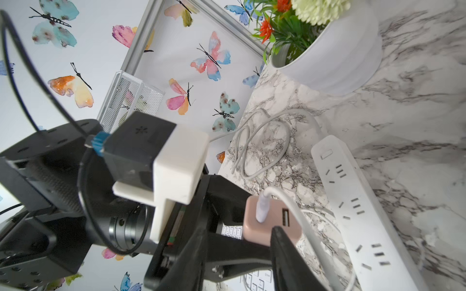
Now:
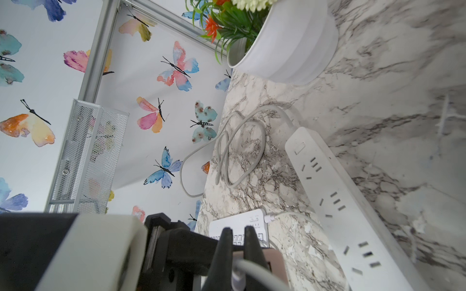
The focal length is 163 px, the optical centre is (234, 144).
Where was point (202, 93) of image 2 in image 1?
[229, 85]
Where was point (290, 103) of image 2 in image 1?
[321, 111]
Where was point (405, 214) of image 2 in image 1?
[420, 228]
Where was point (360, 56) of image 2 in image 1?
[401, 80]
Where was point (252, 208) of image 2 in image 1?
hidden
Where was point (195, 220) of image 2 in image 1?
hidden
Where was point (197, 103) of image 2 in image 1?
[223, 94]
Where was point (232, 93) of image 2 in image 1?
[259, 91]
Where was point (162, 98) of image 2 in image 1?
[191, 83]
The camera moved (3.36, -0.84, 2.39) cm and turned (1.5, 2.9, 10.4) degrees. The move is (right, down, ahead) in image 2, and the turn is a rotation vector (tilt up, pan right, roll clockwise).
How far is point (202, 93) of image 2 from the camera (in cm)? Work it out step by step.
In image 1: (229, 85)
Lens distortion: small
Without the rotation = (229, 85) rotated by (-1.5, -2.9, -10.4) degrees = (211, 92)
Disparity in x = 211 - 202 = 9 px, too small to triangulate
Depth by eye ≈ 62.2 cm
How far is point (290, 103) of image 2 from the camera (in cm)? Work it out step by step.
In image 1: (321, 111)
Lens distortion: small
Without the rotation = (321, 111) rotated by (-1.5, -2.9, -10.4) degrees = (304, 102)
Disparity in x = 304 - 290 = 14 px
Pixels from centre = 304 - 234 = 70 px
Depth = (focal length × move right - pixels from centre × move ahead) / disparity = (163 × 3.36 - 70 × 2.39) / 14 = (547.68 - 167.3) / 14 = 380.38 / 14 = 27.2 cm
